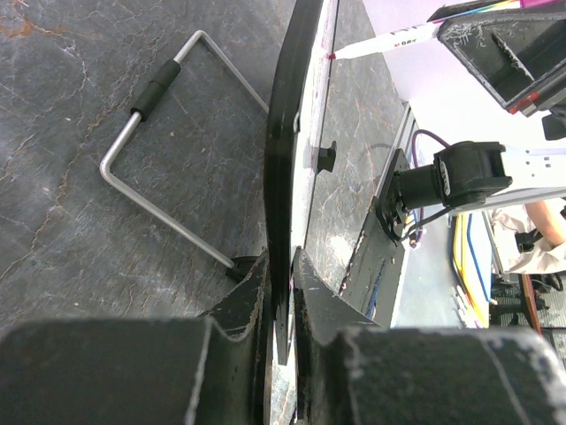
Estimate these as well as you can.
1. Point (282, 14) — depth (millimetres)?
Approx. 381 millimeters
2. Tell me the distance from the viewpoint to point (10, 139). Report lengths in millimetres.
Approx. 153 millimeters
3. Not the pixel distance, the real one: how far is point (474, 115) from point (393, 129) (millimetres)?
Approx. 249 millimeters
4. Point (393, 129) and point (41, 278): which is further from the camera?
Point (393, 129)
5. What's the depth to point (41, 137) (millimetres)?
Approx. 163 millimeters
